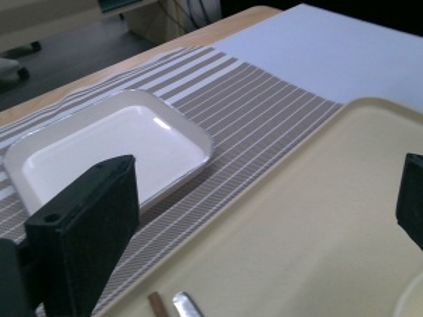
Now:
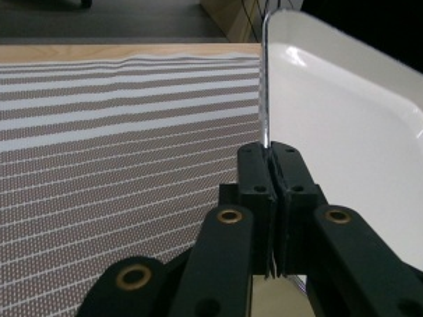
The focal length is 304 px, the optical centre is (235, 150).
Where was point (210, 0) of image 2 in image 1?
[136, 23]
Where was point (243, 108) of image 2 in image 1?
[178, 94]
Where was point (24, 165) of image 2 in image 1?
[2, 214]
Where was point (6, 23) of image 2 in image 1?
out of view
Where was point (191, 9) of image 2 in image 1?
[124, 38]
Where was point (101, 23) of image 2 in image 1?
[45, 87]
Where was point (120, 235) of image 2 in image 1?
hidden
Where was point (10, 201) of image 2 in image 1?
hidden
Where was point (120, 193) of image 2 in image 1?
hidden
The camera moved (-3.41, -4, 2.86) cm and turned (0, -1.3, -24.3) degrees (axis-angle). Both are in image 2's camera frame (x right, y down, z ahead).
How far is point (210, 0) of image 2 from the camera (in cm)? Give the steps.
In image 1: (136, 23)
Lens distortion: small
Without the rotation = (136, 23) rotated by (0, 1.3, 24.3) degrees = (204, -4)
Shift in x = 204 - 210 = -6 px, too small to triangulate
Depth ≈ 182.5 cm
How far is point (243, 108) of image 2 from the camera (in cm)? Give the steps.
In image 1: (178, 94)
Lens distortion: small
Without the rotation = (178, 94) rotated by (0, 1.3, 24.3) degrees = (213, 77)
Shift in y = 77 - 108 = -31 px
Pixels from centre = 77 - 150 = -73 px
Depth = (focal length × move down - pixels from centre × move ahead) / shift = (304 × (-4) - (-73) × 2.86) / (-31) = (-1216 - (-208.78)) / (-31) = -1007.22 / (-31) = 32.5 cm
